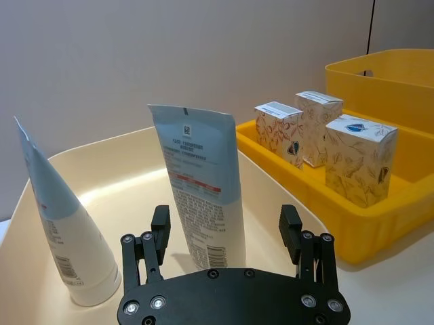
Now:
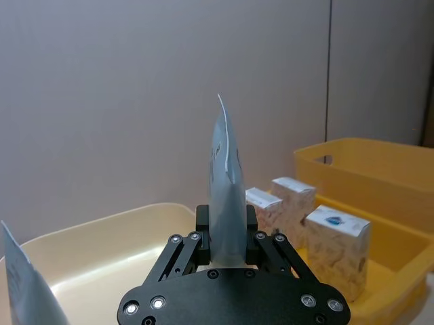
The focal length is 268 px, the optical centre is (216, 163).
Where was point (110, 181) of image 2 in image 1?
[128, 97]
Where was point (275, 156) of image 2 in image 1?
[305, 72]
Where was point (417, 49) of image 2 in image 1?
out of view
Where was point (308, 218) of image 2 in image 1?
[327, 126]
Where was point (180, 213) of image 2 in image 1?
hidden
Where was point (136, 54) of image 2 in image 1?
out of view
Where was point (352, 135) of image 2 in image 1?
[402, 46]
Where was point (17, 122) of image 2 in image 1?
[29, 34]
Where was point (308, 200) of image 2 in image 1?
[333, 112]
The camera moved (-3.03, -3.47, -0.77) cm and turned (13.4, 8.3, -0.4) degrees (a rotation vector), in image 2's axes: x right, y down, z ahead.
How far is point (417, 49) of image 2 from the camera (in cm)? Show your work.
In image 1: out of view, so can't triangulate
Estimated depth ~ 71.8 cm
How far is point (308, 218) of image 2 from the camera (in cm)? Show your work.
In image 1: (327, 126)
Lens distortion: small
Corrected for the turn = (327, 126) rotated by (-13.4, -8.3, 0.4) degrees = (283, 190)
Shift in y = 190 - 218 = -28 px
Pixels from centre = 190 - 163 = 27 px
Depth = (focal length * move down - pixels from centre * move ahead) / shift = (268 * (-3.47) - 27 * (-0.77)) / (-28) = (-929.96 - (-20.79)) / (-28) = -909.17 / (-28) = 32.5 cm
